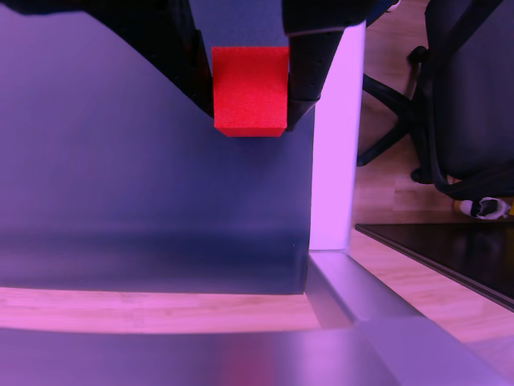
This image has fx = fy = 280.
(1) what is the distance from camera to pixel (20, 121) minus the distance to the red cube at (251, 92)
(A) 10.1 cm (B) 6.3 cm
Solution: B
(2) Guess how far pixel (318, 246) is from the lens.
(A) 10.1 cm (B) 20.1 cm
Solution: B
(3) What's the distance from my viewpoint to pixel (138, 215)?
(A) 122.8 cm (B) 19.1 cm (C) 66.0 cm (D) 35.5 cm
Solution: B
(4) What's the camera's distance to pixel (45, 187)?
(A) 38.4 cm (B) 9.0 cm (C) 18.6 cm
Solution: C
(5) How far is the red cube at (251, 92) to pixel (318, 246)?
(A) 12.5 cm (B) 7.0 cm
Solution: A
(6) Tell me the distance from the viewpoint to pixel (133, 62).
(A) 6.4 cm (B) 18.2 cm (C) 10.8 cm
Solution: B
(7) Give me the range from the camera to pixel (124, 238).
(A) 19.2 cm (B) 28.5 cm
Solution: A
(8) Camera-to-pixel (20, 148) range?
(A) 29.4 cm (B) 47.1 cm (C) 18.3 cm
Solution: C
